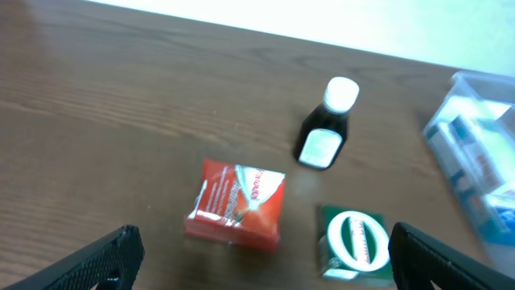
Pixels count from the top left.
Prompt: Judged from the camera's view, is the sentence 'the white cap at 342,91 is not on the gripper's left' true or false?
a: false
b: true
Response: b

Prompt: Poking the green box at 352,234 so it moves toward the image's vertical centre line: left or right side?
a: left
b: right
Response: b

